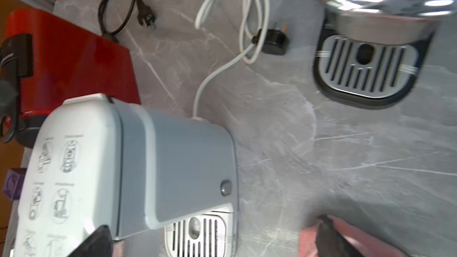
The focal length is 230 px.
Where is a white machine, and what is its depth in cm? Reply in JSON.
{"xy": [132, 168], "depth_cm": 18.6}
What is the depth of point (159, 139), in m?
0.213
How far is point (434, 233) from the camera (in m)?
0.254
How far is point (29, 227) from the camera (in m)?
0.180
